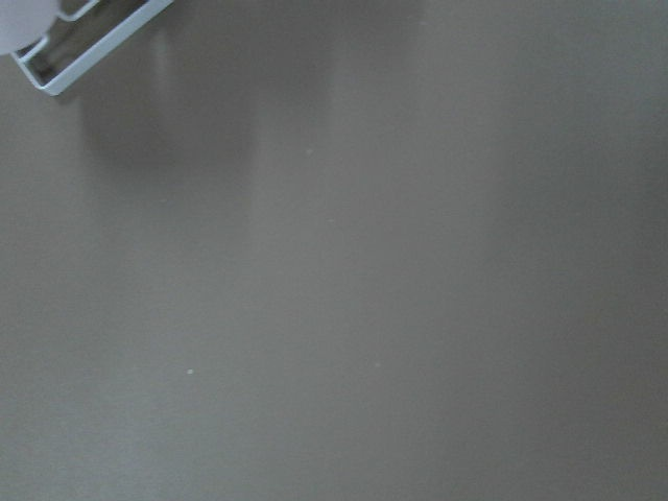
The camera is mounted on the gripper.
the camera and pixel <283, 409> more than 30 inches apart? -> Nope.
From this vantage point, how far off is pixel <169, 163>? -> About 0.319 meters from the camera.
